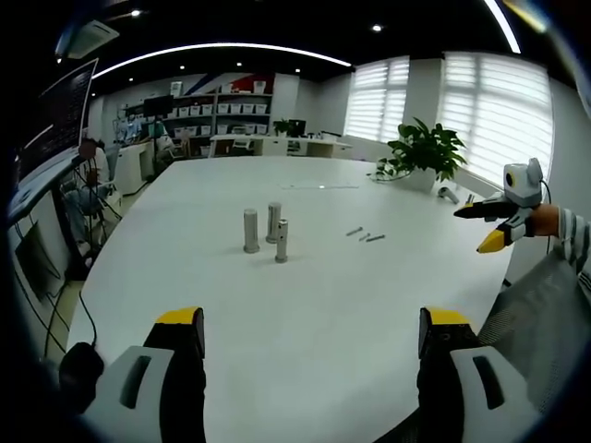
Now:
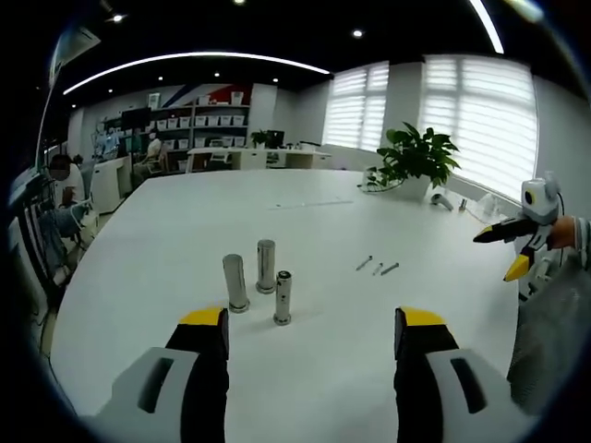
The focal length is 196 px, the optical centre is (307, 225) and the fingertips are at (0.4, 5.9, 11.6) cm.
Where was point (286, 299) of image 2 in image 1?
[283, 239]
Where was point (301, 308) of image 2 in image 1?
[298, 254]
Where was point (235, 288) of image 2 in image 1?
[250, 236]
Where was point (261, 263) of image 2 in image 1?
[271, 220]
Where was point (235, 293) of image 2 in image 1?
[249, 240]
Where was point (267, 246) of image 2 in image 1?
[275, 207]
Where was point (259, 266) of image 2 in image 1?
[269, 223]
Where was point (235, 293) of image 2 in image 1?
[249, 239]
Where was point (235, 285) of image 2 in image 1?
[250, 234]
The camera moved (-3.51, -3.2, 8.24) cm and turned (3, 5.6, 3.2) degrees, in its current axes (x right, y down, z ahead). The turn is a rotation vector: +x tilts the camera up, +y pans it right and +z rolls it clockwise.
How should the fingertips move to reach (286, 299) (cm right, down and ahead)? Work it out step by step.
Same point in image 1: (283, 239)
Lens distortion: too large to triangulate
Depth ≈ 17.4 cm
Right of the camera ≈ -2.0 cm
Down from the camera ≈ 7.0 cm
From the fingertips = (right, down, depth) - fingertips = (-2.0, 7.0, 17.4) - (0.4, 5.9, 11.6) = (-2.4, 1.1, 5.8) cm
Between the fingers? no
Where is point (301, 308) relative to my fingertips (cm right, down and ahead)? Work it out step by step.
Same point in image 1: (298, 254)
Lens distortion: too large to triangulate
Depth ≈ 20.9 cm
Right of the camera ≈ -0.7 cm
Down from the camera ≈ 9.5 cm
From the fingertips = (right, down, depth) - fingertips = (-0.7, 9.5, 20.9) - (0.4, 5.9, 11.6) = (-1.1, 3.6, 9.3) cm
Between the fingers? no
